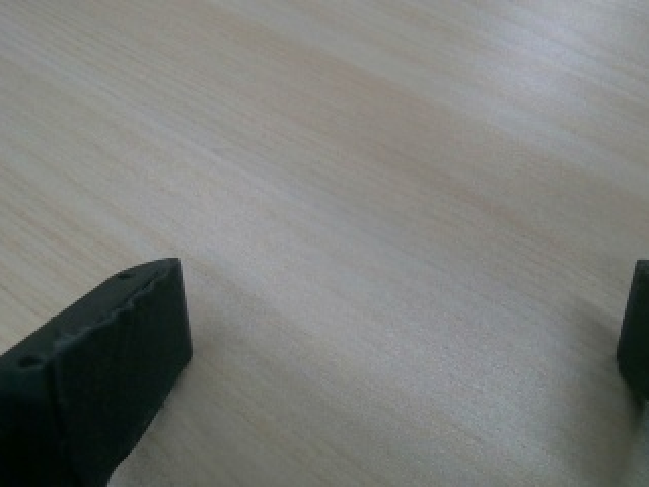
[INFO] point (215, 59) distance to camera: 14.2 centimeters.
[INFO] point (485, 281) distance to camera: 10.3 centimeters.
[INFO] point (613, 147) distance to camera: 11.8 centimeters.
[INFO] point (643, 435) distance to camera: 8.6 centimeters.
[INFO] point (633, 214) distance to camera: 10.8 centimeters.
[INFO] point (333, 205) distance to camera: 11.5 centimeters.
